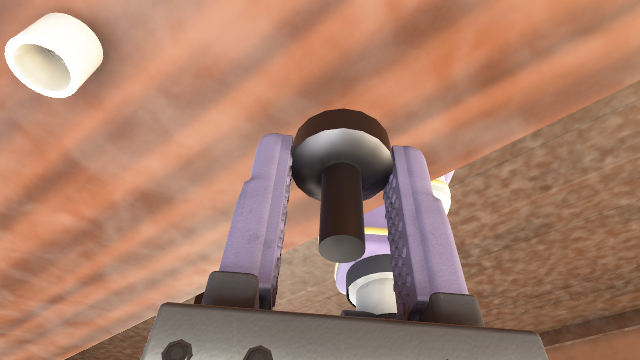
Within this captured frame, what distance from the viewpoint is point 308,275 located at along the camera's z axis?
1868mm

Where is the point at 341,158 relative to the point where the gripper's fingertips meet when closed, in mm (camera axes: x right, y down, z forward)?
(0, 1, -17)

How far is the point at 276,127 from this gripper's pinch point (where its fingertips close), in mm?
143

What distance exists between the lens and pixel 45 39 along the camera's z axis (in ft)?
0.644

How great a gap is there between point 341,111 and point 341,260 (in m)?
0.044

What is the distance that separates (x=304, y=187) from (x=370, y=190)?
0.021m

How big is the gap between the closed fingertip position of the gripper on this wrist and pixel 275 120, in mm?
140

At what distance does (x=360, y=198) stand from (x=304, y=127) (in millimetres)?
29

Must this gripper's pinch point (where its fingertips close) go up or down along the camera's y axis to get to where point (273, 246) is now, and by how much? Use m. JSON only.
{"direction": "down", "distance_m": 0.023}

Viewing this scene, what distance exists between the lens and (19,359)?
57.7 centimetres

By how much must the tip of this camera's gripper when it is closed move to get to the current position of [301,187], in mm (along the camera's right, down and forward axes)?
(-13, 10, -5)

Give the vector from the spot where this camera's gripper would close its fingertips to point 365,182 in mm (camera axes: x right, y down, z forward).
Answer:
(7, 8, -11)

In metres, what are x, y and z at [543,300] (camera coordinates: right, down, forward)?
(1.127, 0.608, 1.952)

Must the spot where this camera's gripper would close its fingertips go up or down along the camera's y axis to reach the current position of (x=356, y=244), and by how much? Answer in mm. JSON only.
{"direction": "down", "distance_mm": 23}

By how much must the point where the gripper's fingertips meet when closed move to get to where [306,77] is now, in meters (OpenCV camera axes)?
(-0.015, -0.056, 0.108)

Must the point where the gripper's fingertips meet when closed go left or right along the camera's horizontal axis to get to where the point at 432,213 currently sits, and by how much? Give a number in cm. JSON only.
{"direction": "right", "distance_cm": 2.3}

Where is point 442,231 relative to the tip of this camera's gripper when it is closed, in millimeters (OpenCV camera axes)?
(25, 20, -31)

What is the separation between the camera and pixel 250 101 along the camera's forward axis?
25.2 centimetres

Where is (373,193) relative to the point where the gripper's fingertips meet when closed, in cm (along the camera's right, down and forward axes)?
(1.1, 1.2, -0.5)

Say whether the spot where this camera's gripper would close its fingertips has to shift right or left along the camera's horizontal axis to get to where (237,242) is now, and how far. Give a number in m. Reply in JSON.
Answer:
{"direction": "left", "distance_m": 0.026}
